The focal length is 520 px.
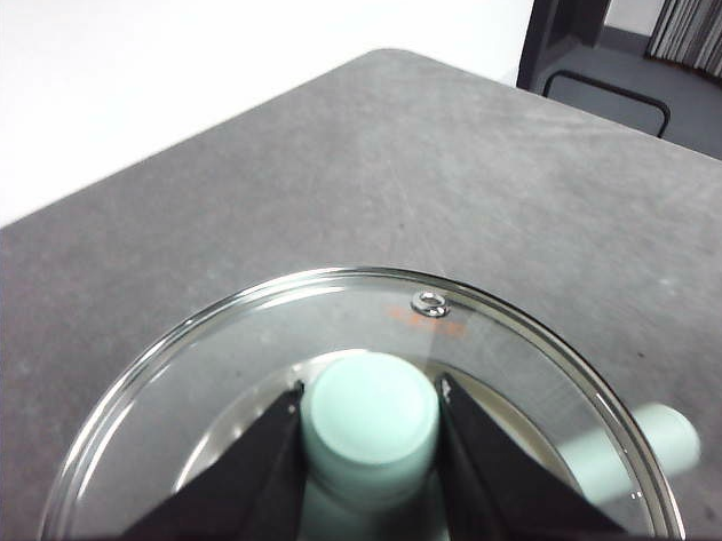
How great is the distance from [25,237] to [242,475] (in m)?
0.50

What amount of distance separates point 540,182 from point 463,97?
0.671 feet

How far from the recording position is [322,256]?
19.27 inches

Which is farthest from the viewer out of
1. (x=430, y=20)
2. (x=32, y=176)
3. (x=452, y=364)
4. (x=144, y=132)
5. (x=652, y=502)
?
(x=430, y=20)

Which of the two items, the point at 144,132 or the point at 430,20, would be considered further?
the point at 430,20

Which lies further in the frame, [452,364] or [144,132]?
[144,132]

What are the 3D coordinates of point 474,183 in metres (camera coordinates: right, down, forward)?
(0.127, -0.098, 0.582)

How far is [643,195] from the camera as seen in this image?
579mm

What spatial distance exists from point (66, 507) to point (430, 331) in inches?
4.58

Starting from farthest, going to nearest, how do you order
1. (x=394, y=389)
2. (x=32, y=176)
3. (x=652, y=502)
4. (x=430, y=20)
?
(x=430, y=20), (x=32, y=176), (x=652, y=502), (x=394, y=389)

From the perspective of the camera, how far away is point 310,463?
4.19 inches

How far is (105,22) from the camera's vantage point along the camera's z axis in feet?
1.60

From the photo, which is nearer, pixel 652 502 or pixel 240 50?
pixel 652 502

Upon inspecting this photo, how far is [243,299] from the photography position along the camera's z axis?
18.3cm

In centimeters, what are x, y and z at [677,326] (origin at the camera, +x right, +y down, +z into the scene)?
(27.4, 4.9, 44.7)

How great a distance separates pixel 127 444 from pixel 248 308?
0.06 metres

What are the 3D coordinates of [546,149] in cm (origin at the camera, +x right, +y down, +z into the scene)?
(22.8, -14.9, 63.7)

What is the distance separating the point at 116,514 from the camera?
0.14 meters

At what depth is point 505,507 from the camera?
80 millimetres

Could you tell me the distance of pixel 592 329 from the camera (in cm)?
44.0

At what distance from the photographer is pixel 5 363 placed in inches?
15.53

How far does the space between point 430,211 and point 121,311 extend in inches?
12.10

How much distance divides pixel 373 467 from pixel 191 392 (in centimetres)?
8.8
